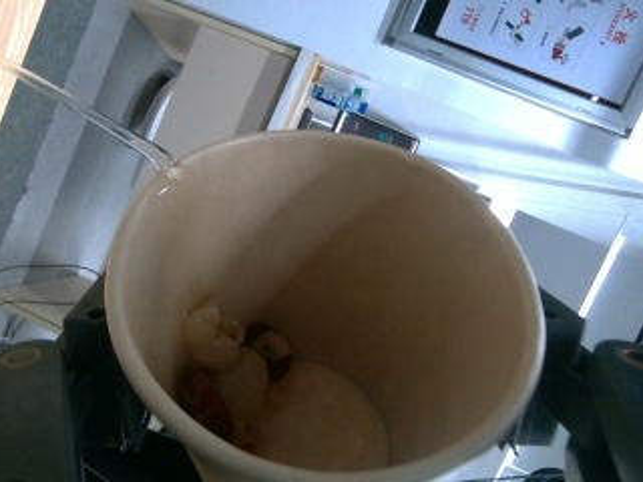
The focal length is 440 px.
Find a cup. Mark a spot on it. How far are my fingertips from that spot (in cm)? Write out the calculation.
Where the fingertips would meet: at (298, 266), depth ≈ 11.2 cm
Cup: at (314, 227), depth ≈ 12.1 cm
Ahead = object depth - fingertip depth = 12.1 - 11.2 = 0.9 cm
Right of the fingertips ≈ 0.5 cm
Down from the fingertips ≈ -1.0 cm
Total distance = √(ahead² + right² + down²) = √(0.9² + 0.5² + (-1.0)²) = 1.4 cm
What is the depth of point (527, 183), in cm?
176.5
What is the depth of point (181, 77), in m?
1.488
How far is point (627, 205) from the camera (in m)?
1.543
